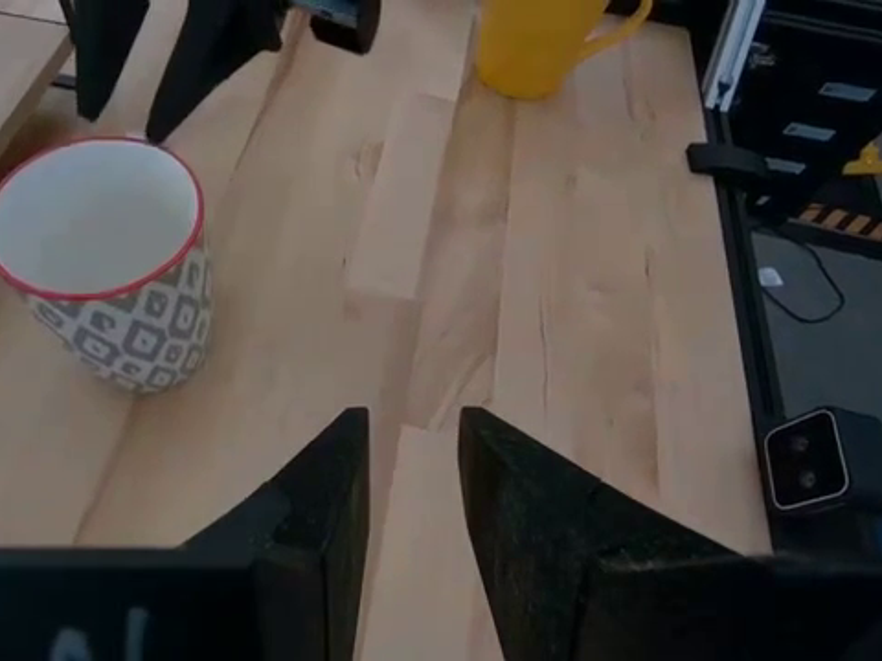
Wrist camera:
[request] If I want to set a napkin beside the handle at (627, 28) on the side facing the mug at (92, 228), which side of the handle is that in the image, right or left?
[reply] Left
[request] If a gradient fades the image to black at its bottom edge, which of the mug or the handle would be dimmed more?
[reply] The mug
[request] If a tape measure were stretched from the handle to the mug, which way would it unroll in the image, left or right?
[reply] Left
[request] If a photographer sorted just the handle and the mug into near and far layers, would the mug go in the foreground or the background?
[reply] The foreground
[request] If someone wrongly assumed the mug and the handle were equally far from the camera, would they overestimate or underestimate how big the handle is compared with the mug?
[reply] Underestimate
